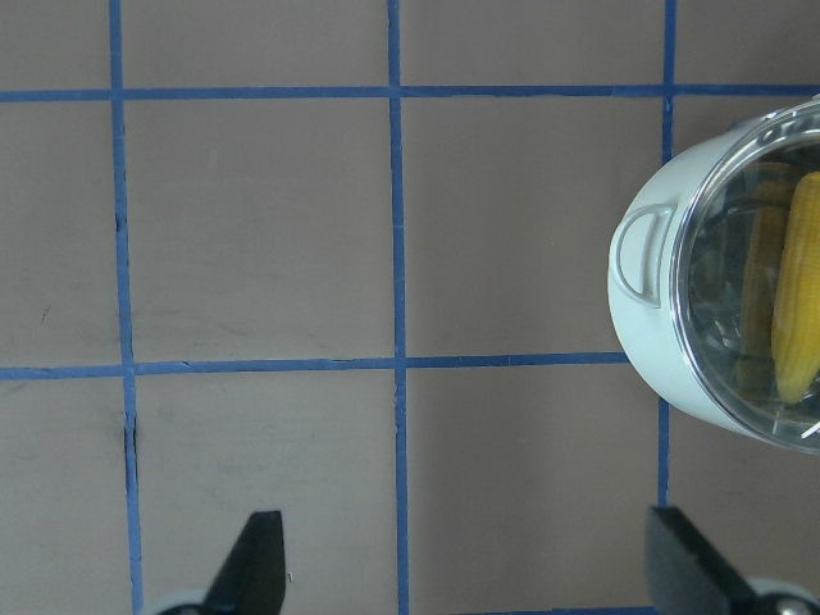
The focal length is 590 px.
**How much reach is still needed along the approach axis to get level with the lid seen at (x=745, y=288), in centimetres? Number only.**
34.6

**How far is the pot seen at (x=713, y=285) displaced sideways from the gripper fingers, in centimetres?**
right: 24.1

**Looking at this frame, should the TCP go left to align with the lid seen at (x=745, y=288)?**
nope

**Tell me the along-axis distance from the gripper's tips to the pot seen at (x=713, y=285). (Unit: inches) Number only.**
13.6

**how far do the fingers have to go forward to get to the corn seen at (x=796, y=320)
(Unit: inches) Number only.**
11.7

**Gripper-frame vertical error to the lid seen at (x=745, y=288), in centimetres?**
up: 3.9

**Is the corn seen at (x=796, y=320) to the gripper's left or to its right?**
right

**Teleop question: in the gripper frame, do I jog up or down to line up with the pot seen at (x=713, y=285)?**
up

